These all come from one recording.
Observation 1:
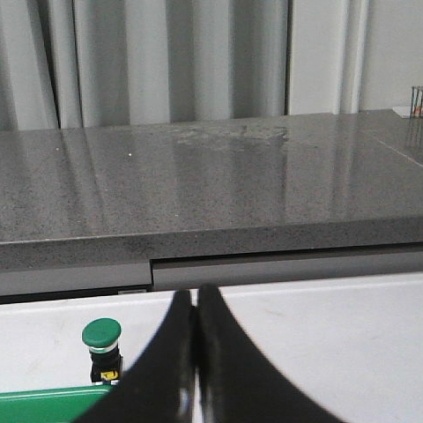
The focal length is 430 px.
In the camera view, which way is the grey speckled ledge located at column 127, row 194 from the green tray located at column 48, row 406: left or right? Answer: right
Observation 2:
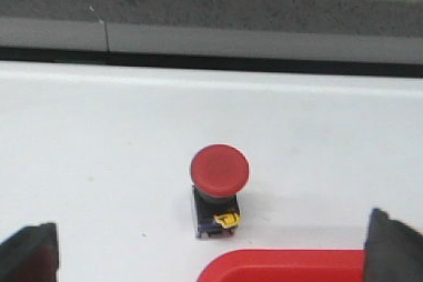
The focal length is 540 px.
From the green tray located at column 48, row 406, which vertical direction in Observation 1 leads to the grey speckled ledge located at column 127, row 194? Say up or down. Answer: up
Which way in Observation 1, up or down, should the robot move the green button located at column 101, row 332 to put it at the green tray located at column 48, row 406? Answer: down
